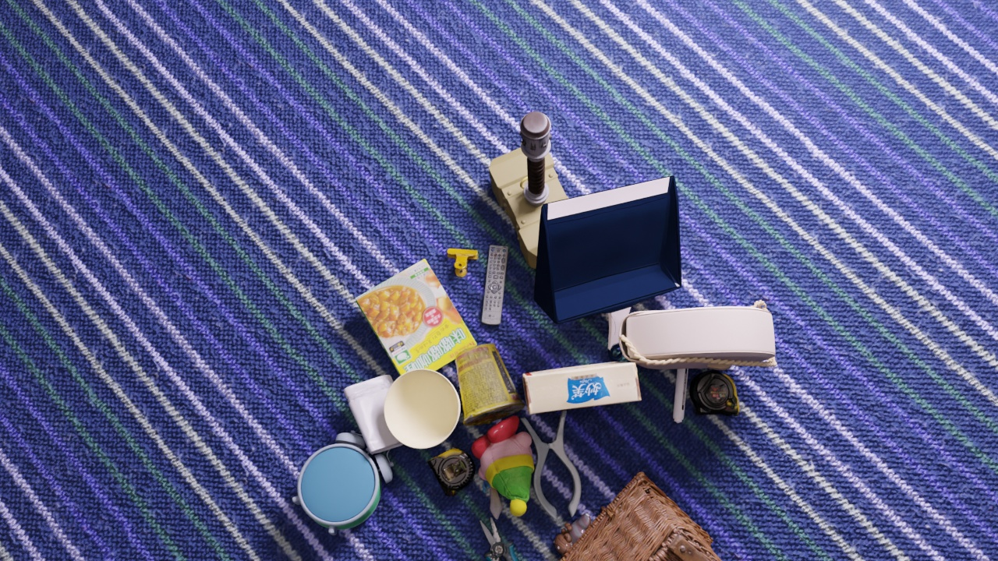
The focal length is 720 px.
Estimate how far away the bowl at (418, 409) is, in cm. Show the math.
Edge pixels: (422, 369), (422, 449)
Real span ~ 12.4 cm
Apparent span = 449 - 369 = 80 px
Depth = focal length * real span / apparent span = 720 * 12.4 / 80 = 111.6 cm
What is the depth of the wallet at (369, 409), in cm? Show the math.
Edge pixels: (366, 380), (389, 449)
Real span ~ 11.5 cm
Apparent span = sqrt((389 - 366)**2 + (449 - 380)**2) = 73 px
Depth = focal length * real span / apparent span = 720 * 11.5 / 73 = 113.4 cm
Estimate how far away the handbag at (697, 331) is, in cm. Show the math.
Edge pixels: (620, 344), (774, 333)
Real span ~ 22.4 cm
Apparent span = sqrt((774 - 620)**2 + (344 - 333)**2) = 154 px
Depth = focal length * real span / apparent span = 720 * 22.4 / 154 = 104.7 cm
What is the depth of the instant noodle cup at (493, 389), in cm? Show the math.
Edge pixels: (470, 348), (497, 420)
Real span ~ 11.9 cm
Apparent span = sqrt((497 - 470)**2 + (420 - 348)**2) = 77 px
Depth = focal length * real span / apparent span = 720 * 11.9 / 77 = 111.3 cm
